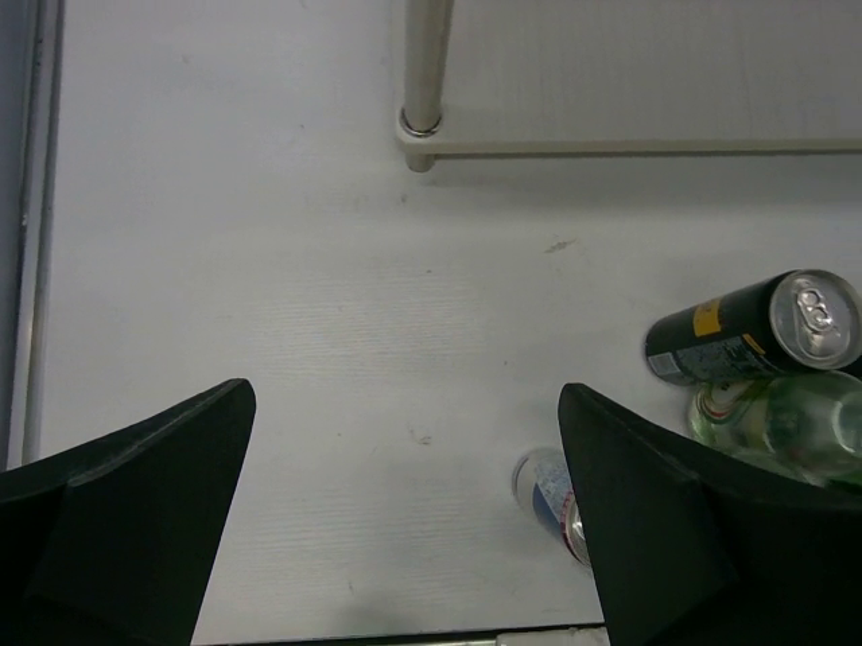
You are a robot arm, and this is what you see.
Tell me the along-axis distance from the gripper's tips to the black can seen at <795, 322>. In mm, please. No need to be exact.
92 millimeters
Are the gripper fingertips closer than 100 millimeters to the white shelf leg seen at <420, 39>?
no
Left/right offset of the black can seen at <795, 322> with respect to the end effector, in mm? No need to be exact.
195 millimeters right
